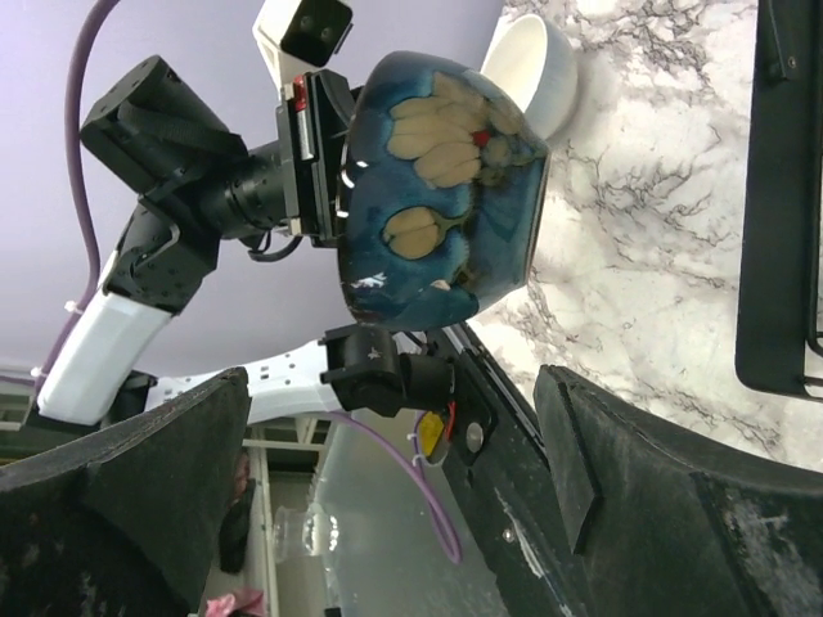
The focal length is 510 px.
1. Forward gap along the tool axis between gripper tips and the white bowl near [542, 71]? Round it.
33 centimetres
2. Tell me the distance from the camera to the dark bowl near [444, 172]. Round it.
17 centimetres
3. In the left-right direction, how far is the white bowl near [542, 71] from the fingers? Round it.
Right 11 centimetres
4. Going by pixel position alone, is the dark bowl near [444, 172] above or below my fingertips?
Above
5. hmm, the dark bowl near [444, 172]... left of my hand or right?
Right
